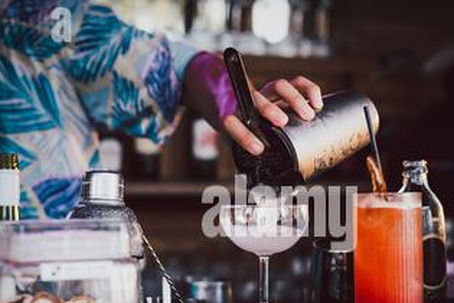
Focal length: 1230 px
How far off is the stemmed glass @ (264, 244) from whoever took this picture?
1.48 meters
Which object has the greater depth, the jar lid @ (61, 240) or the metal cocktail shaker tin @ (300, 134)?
The metal cocktail shaker tin
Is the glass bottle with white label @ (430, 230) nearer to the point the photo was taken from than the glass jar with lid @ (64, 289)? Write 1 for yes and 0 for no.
0
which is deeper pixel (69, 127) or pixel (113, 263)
Pixel (69, 127)
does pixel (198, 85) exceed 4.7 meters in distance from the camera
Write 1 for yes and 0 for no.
0
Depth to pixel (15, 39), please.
1.93 meters
